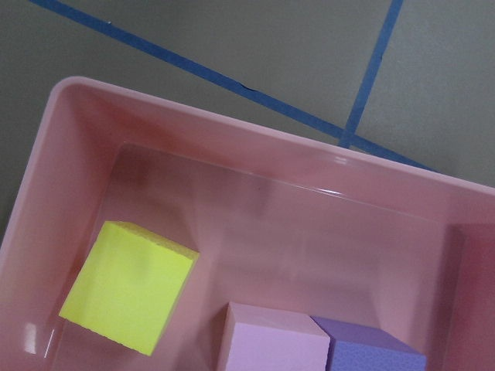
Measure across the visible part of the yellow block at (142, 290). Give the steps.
Physical size ~ 6.2 cm
Endpoints: (84, 264), (175, 305)
Apparent size = sqrt((175 - 84)**2 + (305 - 264)**2) = 100 px
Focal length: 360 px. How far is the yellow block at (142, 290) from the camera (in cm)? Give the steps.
Depth = focal length * physical size / apparent size = 360 * 6.2 / 100 = 22.3 cm
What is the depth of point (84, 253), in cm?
27.8
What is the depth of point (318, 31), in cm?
31.8
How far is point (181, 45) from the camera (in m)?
0.31
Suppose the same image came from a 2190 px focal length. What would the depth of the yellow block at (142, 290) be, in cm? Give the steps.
Depth = focal length * physical size / apparent size = 2190 * 6.2 / 100 = 135.8 cm
